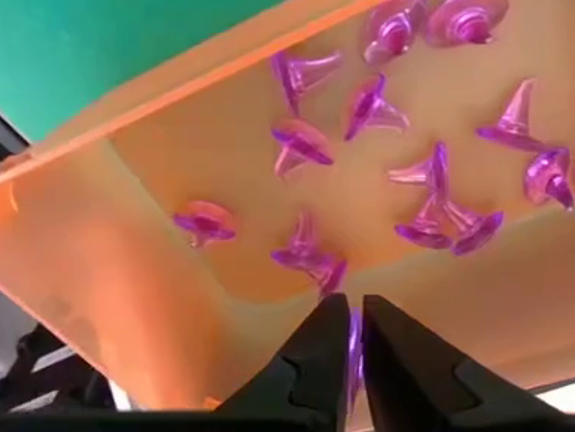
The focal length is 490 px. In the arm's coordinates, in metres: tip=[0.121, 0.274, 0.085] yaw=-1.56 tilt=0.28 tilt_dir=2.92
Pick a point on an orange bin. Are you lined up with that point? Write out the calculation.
Orange bin: pixel (130, 261)
Spot straight below the gripper: (354, 152)
Error right in the image ~ -0.081 m
Error up in the image ~ -0.037 m
Image right, in the arm's axes = (cos(yaw), sin(yaw)) = (cos(-1.56), sin(-1.56)) = (0.011, -1.000)
Image up, in the arm's axes = (-sin(yaw), cos(yaw)) = (1.000, 0.011)
Move = error right * image right + error up * image up = -0.081 * (0.011, -1.000) + (-0.037) * (1.000, 0.011) = (-0.038, 0.081) m
Target = tip + move = (0.121, 0.274) + (-0.038, 0.081) = (0.083, 0.355) m
Length of the move = sqrt((-0.038)**2 + 0.081**2) = 0.089 m
Lined up (within 0.02 m)? 0.089 >= 0.02, so no
